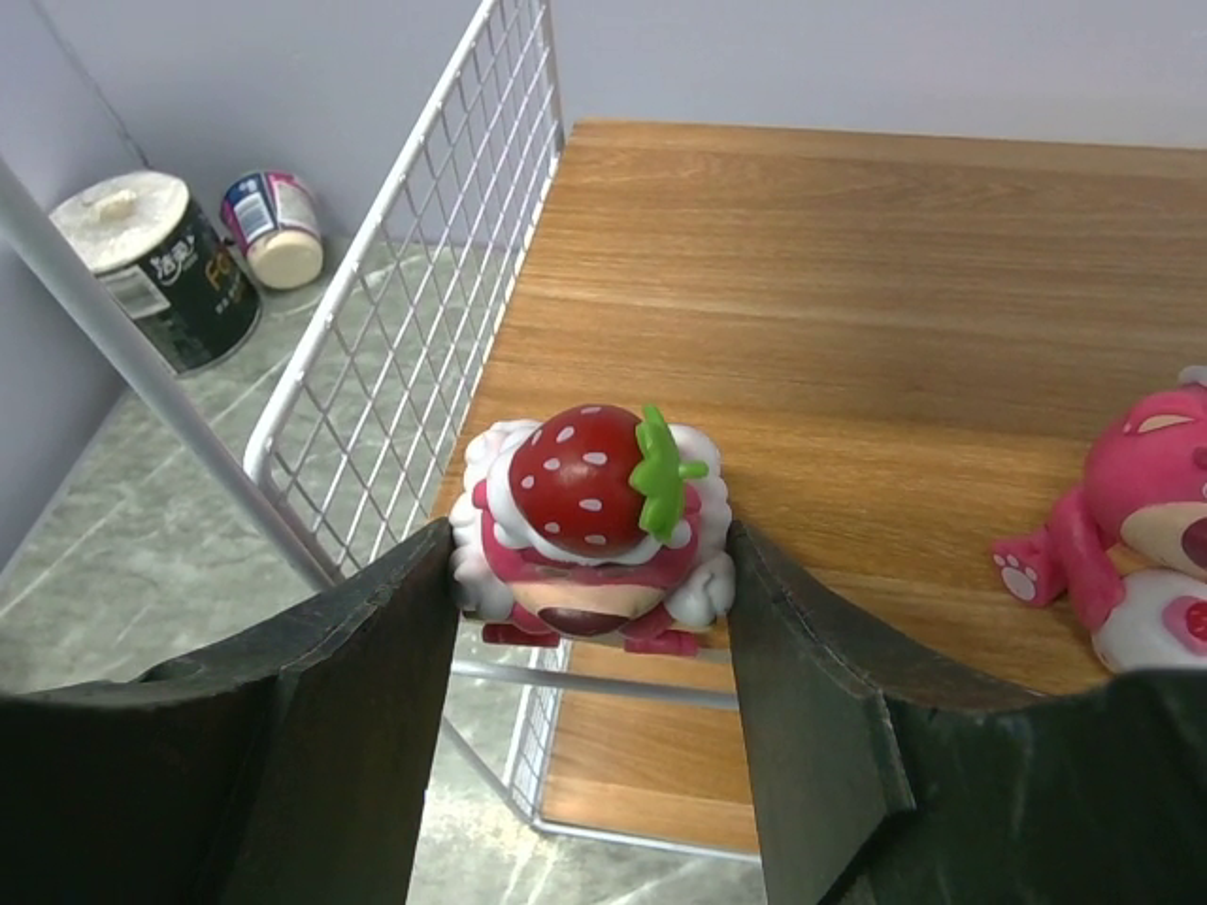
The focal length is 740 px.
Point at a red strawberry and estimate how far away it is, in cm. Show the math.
Location: (572, 470)
Edges: (577, 408), (577, 553)
Span in pixels = 553 − 408 = 145 px
Real span ≈ 2.2 cm
Depth = focal length × real span ÷ span in pixels = 740 × 2.2 ÷ 145 = 11.2 cm
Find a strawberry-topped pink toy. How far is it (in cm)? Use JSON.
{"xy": [593, 517], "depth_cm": 10.8}
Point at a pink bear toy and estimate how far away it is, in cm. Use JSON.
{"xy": [1138, 498], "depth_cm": 12.4}
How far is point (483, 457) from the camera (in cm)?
13.9
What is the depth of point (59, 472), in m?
0.508
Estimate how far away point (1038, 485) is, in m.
0.173
